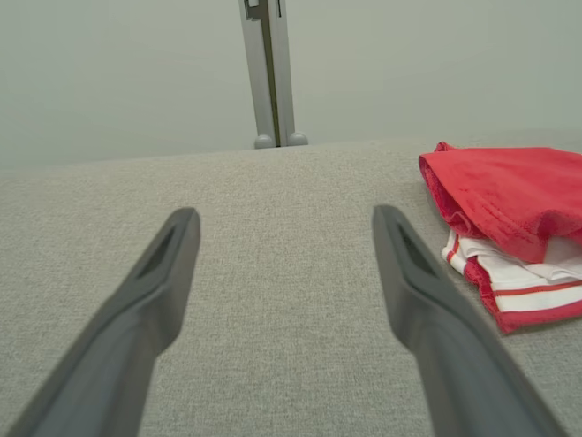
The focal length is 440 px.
is the spot at <198, 111> behind the spot at <385, 151> depth-wise
Yes

Tell me which of the spot at <142, 325> and the spot at <280, 13> sits nearer to the lens.
The spot at <142, 325>

The spot at <280, 13> to the spot at <555, 288>, how far?
68.0 centimetres

I'd like the distance from the camera to the spot at <154, 51>.
81.6 centimetres

What's the range from the camera to the spot at <168, 17>?
78.2 centimetres

Give me the depth of the spot at <555, 288>.
27.0 centimetres

